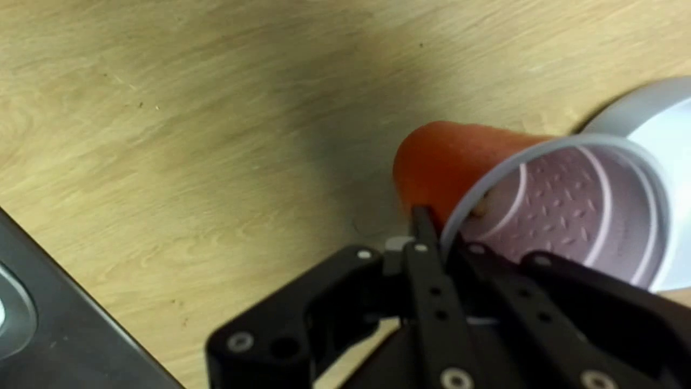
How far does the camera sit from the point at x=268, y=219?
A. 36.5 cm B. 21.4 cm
A. 36.5 cm
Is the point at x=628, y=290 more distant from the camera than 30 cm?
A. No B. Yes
A. No
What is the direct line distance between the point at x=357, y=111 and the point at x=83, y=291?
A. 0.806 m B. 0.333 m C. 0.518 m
B. 0.333 m
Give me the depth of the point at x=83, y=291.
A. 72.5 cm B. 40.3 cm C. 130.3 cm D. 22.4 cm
B. 40.3 cm
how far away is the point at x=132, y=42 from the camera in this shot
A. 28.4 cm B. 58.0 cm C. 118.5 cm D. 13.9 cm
A. 28.4 cm
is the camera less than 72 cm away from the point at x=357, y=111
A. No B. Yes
B. Yes
